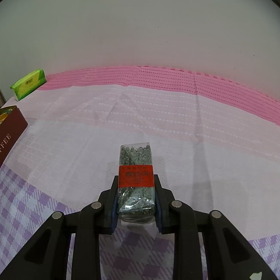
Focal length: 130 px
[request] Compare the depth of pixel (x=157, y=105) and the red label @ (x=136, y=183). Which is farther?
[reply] That's pixel (x=157, y=105).
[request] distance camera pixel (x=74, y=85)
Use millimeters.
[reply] Roughly 299mm.
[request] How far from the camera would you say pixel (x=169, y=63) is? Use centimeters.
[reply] Roughly 33.5cm.
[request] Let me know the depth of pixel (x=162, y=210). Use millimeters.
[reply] 74mm or so.
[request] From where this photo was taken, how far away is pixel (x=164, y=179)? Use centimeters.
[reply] It's about 12.7cm away.
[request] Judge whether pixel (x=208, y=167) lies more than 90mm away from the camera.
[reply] Yep
